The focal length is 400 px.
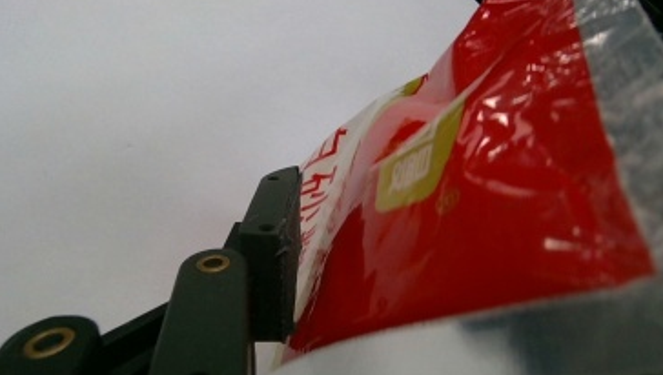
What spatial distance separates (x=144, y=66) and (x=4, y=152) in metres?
0.100

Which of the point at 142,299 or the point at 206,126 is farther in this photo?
the point at 206,126

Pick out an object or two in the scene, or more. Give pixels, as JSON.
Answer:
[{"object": "bag", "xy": [487, 179]}]

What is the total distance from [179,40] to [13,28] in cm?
9.7

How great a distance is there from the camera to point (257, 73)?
1.006ft

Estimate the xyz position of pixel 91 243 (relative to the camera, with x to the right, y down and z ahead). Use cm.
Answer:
(-12.1, 2.8, 19.7)

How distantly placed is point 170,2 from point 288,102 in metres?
0.120

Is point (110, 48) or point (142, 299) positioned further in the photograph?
point (110, 48)

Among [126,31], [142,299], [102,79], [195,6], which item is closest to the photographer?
[142,299]

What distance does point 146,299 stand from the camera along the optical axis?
0.640 feet

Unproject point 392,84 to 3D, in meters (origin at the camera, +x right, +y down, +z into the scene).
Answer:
(0.058, -0.097, 0.377)

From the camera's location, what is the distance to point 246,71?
0.303 m

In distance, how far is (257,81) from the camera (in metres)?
0.303

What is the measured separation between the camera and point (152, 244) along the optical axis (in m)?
0.209

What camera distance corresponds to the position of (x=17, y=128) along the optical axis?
0.682ft

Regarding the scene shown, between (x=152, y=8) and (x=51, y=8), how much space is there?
0.064m

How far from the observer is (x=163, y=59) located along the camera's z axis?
27.3 centimetres

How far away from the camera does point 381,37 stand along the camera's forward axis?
1.339ft
